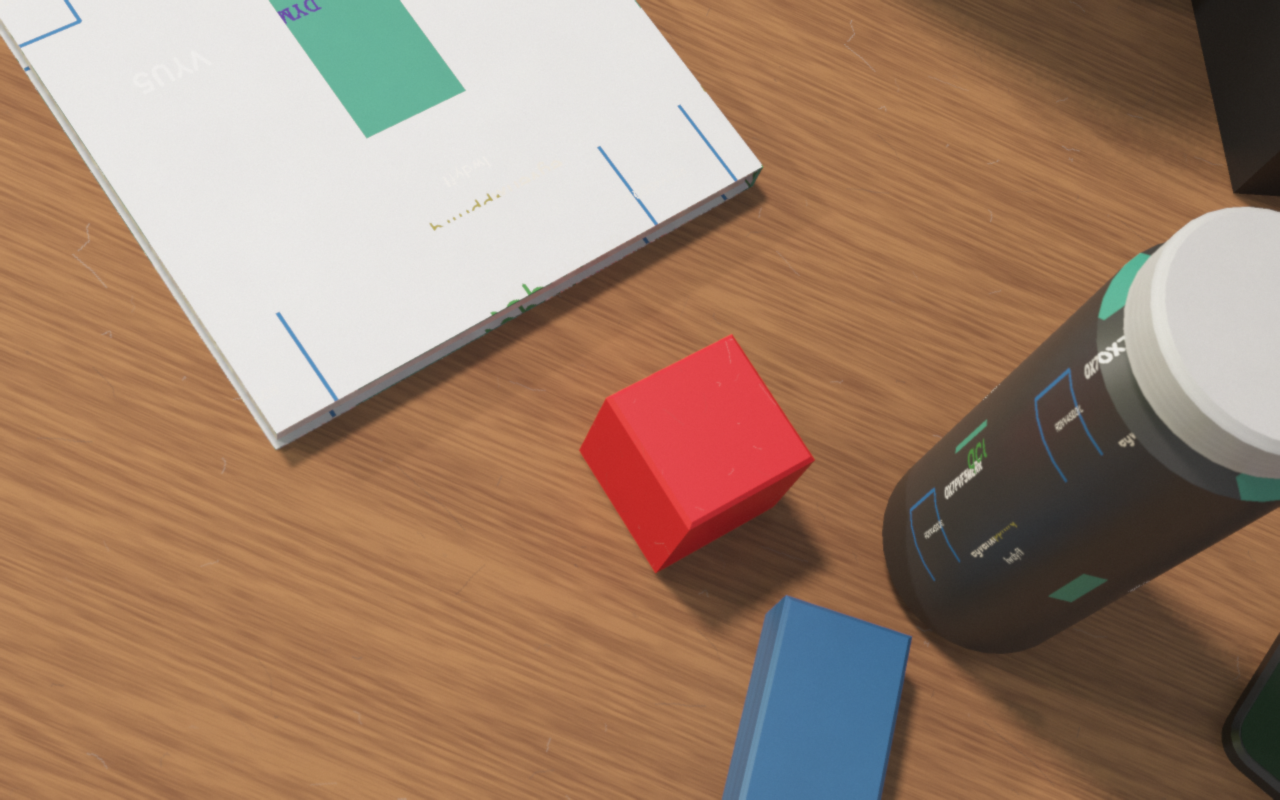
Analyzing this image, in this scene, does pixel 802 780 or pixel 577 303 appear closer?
pixel 802 780

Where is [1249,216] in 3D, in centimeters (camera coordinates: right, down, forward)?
(12.4, -3.7, 33.5)

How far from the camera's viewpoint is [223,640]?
16.12 inches

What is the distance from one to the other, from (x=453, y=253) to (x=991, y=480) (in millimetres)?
159

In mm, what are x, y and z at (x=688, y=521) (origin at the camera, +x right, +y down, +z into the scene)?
(12, 30, 406)

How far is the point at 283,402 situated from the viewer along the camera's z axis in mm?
424

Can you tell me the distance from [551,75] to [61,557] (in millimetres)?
192

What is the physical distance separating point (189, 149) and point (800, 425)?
0.185 m

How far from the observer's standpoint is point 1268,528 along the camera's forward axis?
0.488 meters

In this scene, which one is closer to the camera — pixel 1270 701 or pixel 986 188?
pixel 1270 701

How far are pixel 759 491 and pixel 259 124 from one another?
0.562 ft

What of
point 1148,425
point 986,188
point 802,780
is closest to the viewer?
point 1148,425

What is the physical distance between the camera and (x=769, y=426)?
421mm

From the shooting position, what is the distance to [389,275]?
44.4cm

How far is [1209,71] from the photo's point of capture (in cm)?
54.9

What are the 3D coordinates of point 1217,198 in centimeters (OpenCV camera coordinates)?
(18.7, -6.5, 53.2)

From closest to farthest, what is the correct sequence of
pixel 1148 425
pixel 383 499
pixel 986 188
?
pixel 1148 425, pixel 383 499, pixel 986 188

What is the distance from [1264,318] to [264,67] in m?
0.276

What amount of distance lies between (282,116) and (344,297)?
0.189ft

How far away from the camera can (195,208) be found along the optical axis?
43.9 centimetres

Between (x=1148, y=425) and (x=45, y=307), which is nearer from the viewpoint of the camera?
(x=1148, y=425)

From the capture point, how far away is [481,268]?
451mm

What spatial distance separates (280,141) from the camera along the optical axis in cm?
45.2
